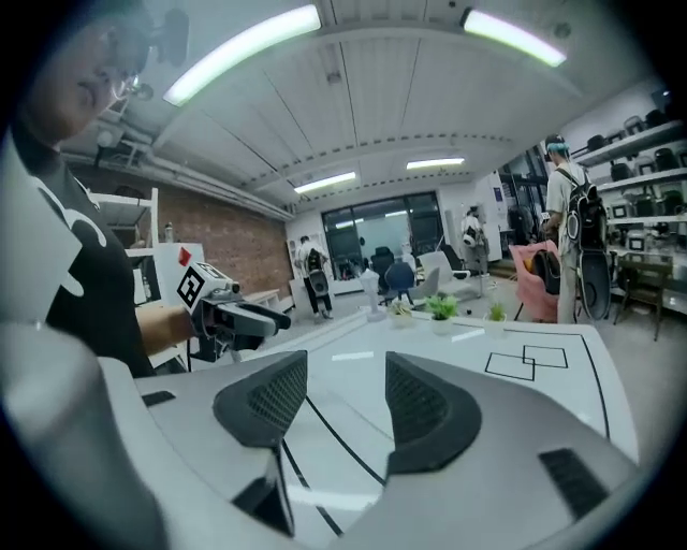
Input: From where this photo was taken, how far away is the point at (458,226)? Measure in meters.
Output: That's 3.650 meters.
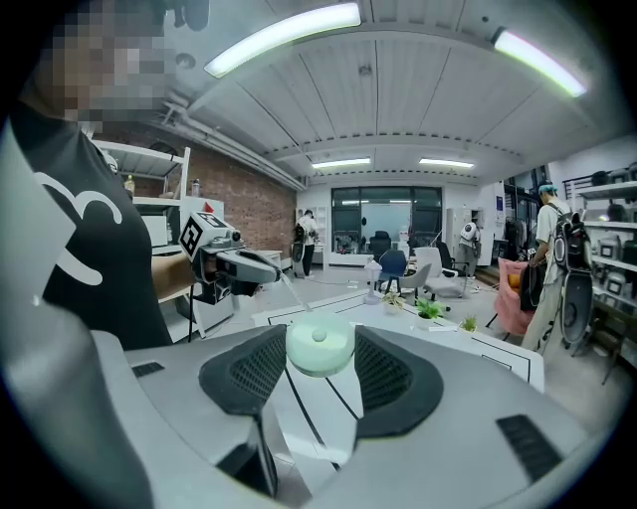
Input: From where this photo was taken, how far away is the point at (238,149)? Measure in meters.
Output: That's 2.045 meters.
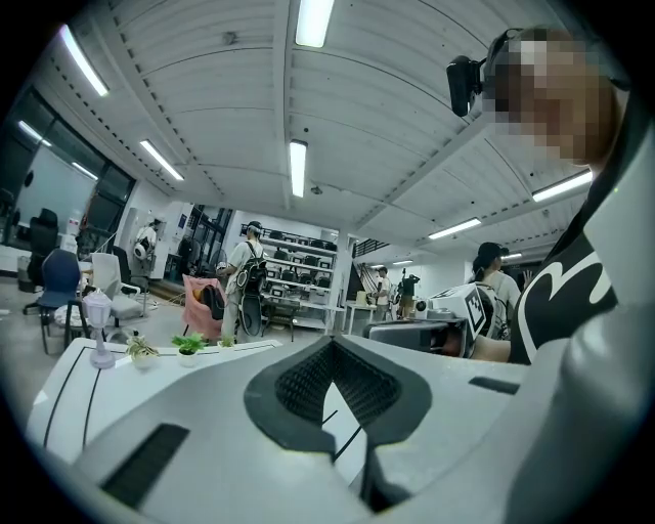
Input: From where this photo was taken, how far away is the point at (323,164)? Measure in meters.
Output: That's 2.248 meters.
